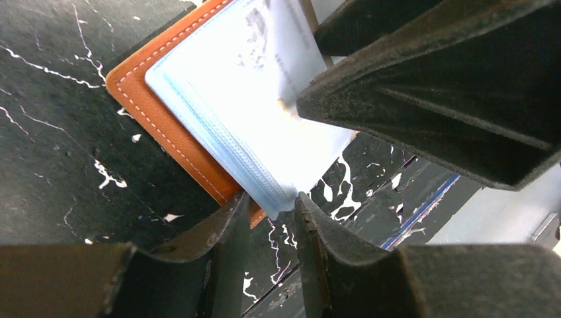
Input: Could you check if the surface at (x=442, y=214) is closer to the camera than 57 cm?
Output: yes
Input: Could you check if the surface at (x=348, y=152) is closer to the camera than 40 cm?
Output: yes
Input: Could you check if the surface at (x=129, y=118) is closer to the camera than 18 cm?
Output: yes
